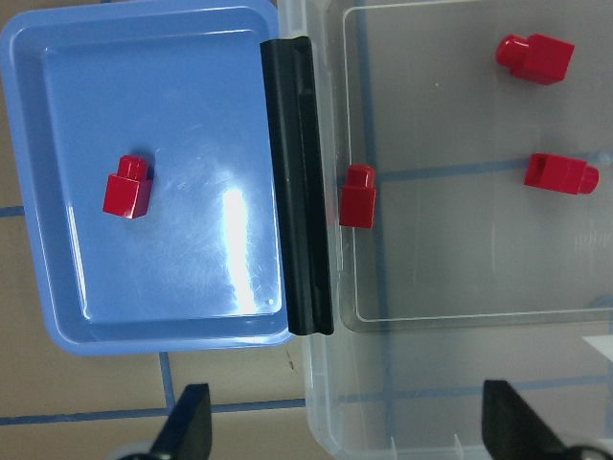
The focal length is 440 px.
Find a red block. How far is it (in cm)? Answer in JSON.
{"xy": [537, 57], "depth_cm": 38.1}
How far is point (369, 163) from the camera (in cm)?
43.5
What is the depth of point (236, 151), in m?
0.437
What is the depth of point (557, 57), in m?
0.382
